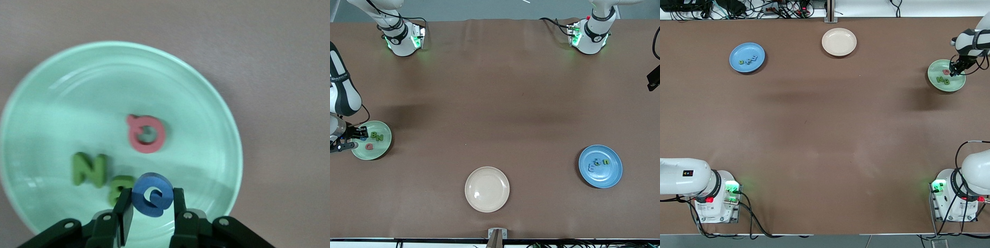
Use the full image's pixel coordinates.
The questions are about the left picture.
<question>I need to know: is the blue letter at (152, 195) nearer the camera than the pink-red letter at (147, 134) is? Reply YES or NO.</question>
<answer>YES</answer>
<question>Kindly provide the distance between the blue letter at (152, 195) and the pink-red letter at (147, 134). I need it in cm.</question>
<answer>Looks like 5.5 cm.</answer>
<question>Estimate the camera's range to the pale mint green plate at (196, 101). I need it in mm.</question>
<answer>Looks like 171 mm.</answer>
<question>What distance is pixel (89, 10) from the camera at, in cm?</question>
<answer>Around 16.6 cm.</answer>
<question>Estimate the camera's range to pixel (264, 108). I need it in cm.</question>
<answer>17.8 cm from the camera.</answer>
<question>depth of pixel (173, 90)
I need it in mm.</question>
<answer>Depth: 171 mm.</answer>
